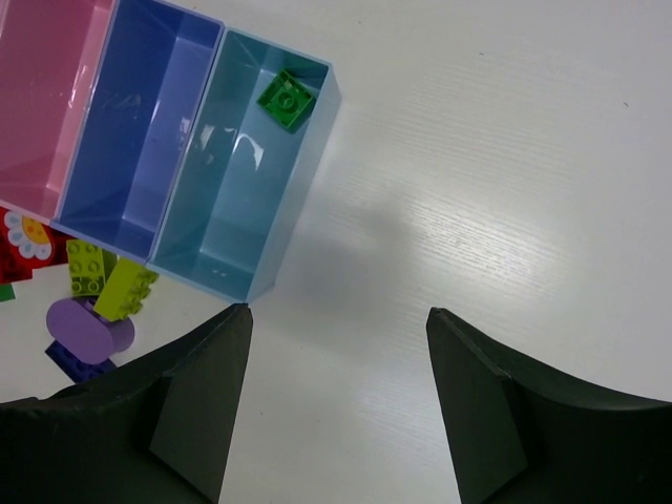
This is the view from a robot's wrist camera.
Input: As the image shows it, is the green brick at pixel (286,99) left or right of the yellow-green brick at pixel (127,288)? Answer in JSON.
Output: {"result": "right"}
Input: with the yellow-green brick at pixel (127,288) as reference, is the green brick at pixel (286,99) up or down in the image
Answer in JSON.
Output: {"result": "up"}
